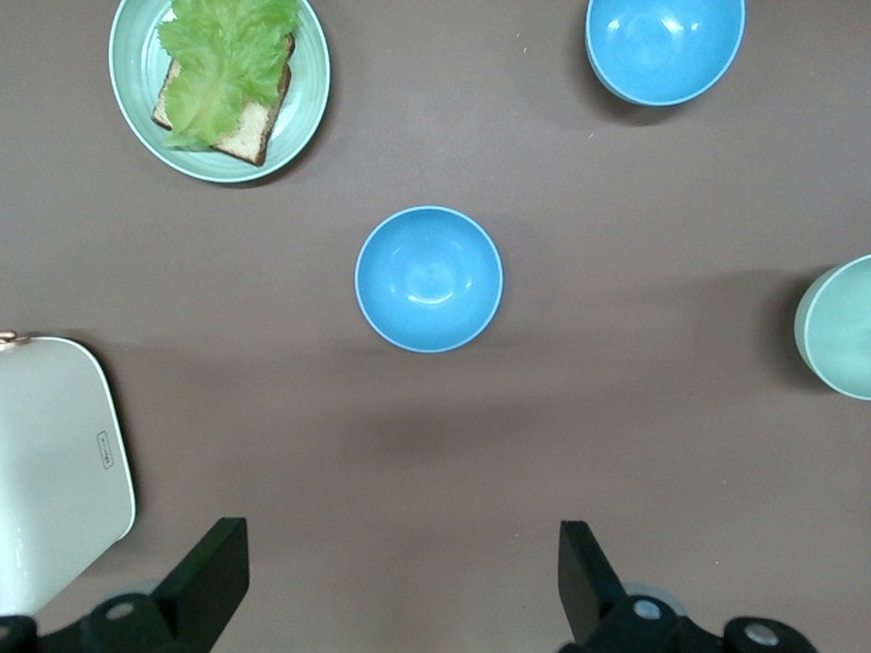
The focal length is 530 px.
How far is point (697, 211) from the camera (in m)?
0.519
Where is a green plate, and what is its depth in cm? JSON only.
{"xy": [138, 57], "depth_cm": 48.4}
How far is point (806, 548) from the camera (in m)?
0.587
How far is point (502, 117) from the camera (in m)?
0.504
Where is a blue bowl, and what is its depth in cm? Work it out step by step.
Position in the image: (428, 279)
Edge pixels: (377, 227), (481, 331)
Apparent span = √((481 − 377)² + (331 − 227)²) = 147 px
Actual span ≈ 13.5 cm
Depth = focal length × actual span ÷ apparent span = 530 × 13.5 ÷ 147 = 48.7 cm
